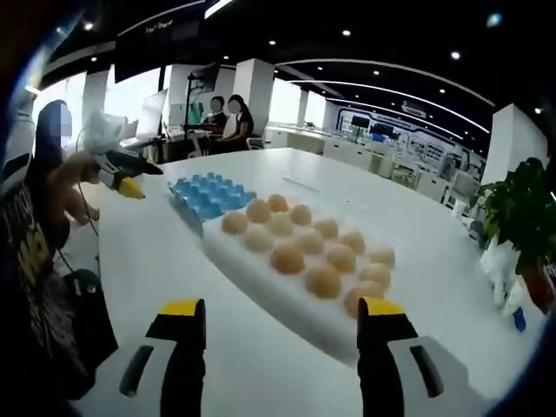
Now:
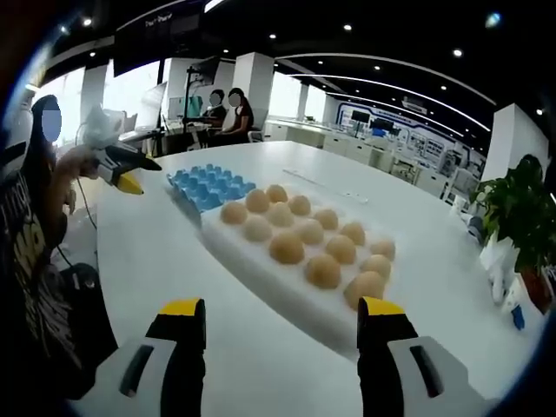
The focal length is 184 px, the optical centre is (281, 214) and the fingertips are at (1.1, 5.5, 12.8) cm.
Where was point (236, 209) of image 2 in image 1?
[237, 219]
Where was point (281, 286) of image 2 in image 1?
[282, 295]
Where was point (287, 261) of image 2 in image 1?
[288, 271]
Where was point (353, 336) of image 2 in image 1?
[352, 342]
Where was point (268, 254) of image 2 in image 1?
[269, 264]
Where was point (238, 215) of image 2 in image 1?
[239, 224]
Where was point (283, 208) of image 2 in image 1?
[284, 217]
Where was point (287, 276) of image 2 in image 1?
[288, 286]
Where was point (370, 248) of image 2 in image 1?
[370, 257]
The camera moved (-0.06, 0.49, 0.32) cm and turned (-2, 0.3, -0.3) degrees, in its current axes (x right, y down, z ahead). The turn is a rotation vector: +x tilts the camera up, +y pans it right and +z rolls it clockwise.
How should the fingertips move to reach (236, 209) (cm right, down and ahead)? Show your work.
Match in image 1: (237, 219)
Lens distortion: small
Corrected for the turn = (237, 219) rotated by (2, -0.3, 0.3) degrees = (236, 212)
Disparity in y = 212 - 209 = 3 px, too small to triangulate
Depth: about 26.0 cm
Right of the camera = (x - centre x) * depth / focal length = (236 - 281) * 26.0 / 184 = -6.4 cm
Down from the camera = (y - centre y) * depth / focal length = (209 - 214) * 26.0 / 184 = -0.7 cm
From the fingertips = (right, down, depth) - fingertips = (-6.4, -0.7, 26.0) - (1.1, 5.5, 12.8) = (-7.5, -6.2, 13.2) cm
Between the fingers? no
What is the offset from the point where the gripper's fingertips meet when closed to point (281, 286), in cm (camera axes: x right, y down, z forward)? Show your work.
Match in image 1: (282, 295)
Lens distortion: small
Corrected for the turn = (282, 295) rotated by (2, -0.3, 0.3) degrees = (281, 287)
Disparity in y = 287 - 286 = 1 px, too small to triangulate
Depth: about 18.7 cm
Right of the camera: about 0.1 cm
Down from the camera: about 7.7 cm
From the fingertips = (right, down, depth) - fingertips = (0.1, 7.7, 18.7) - (1.1, 5.5, 12.8) = (-1.0, 2.2, 5.9) cm
Between the fingers? no
